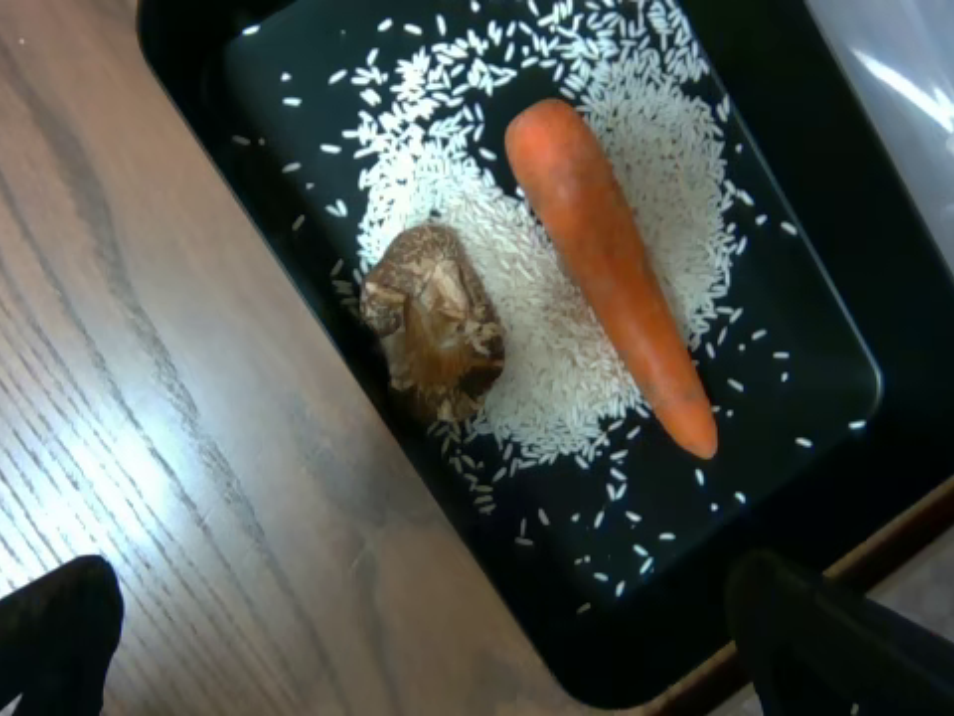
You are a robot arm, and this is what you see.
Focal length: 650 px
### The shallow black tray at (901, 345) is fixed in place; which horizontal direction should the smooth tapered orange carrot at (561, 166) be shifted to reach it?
right

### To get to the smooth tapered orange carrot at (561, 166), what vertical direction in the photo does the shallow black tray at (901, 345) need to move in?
up

